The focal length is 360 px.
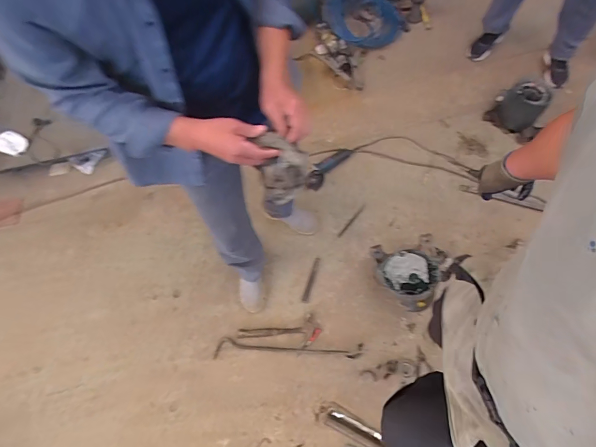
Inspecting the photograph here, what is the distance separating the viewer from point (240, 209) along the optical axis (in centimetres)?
115.3

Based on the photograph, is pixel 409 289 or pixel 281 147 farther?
pixel 409 289

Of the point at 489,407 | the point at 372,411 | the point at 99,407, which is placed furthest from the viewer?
the point at 99,407

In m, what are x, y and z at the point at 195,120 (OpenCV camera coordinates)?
(-0.190, -0.194, 0.689)

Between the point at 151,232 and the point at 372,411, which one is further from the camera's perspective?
the point at 151,232

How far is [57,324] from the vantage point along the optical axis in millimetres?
1601

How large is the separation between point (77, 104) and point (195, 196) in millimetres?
412

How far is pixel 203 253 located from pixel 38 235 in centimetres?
78.3

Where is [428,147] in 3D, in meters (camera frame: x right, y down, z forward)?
(0.582, -0.340, 1.577)

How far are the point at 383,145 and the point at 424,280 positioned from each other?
631mm

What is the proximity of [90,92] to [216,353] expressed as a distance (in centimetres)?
110.0

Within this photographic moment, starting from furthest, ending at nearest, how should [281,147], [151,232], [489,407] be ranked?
[151,232]
[281,147]
[489,407]

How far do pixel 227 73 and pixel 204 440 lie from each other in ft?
4.201

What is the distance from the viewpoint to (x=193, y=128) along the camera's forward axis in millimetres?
686

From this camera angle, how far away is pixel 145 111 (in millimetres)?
691

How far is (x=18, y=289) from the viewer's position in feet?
5.425

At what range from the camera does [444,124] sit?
1.566 m

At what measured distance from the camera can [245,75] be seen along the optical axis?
76.2 centimetres

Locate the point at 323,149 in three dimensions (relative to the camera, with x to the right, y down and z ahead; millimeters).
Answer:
(119, -338, 1643)

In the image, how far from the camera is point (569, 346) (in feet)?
0.898

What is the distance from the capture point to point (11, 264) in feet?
5.568

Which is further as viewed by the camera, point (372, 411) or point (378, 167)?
point (378, 167)

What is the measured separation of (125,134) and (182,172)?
25.9 centimetres
